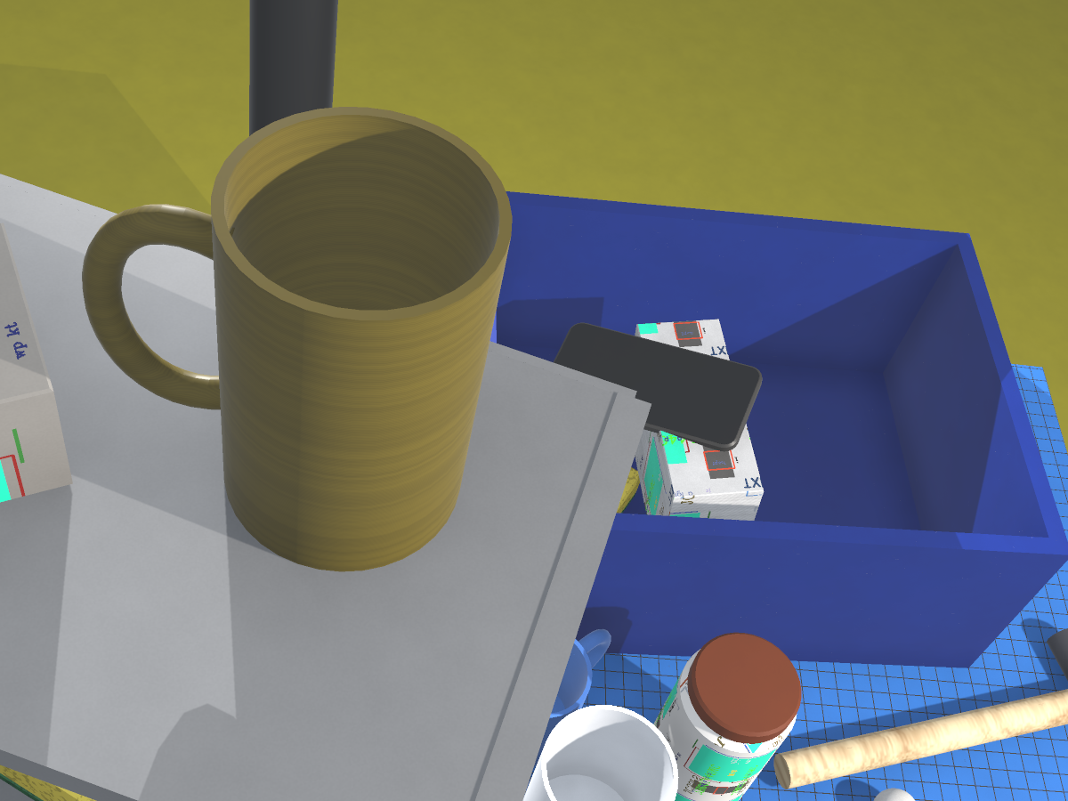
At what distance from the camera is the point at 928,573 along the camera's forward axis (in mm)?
911

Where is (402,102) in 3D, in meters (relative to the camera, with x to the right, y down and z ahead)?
(-0.268, -0.608, 2.732)

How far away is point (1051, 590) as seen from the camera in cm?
108.7

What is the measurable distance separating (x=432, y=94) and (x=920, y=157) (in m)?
1.057

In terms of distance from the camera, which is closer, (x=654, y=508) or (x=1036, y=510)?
(x=1036, y=510)

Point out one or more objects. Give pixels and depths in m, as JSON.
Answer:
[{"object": "jar", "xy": [729, 716], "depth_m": 0.827}]

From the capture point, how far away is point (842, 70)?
9.938 ft

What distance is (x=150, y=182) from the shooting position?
8.161 feet

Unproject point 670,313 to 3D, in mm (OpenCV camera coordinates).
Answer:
(115, -73, 1126)

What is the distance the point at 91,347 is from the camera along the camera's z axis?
0.417 m

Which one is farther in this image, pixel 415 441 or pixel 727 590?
pixel 727 590

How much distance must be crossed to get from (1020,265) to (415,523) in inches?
101.55

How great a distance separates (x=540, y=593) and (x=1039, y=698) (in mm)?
733

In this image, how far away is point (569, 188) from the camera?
2655 millimetres

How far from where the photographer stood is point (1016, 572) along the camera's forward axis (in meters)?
0.914

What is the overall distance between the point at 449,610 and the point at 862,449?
0.820 m

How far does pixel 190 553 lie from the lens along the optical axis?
37.9 centimetres

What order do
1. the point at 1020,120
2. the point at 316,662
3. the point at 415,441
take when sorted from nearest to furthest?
the point at 415,441, the point at 316,662, the point at 1020,120
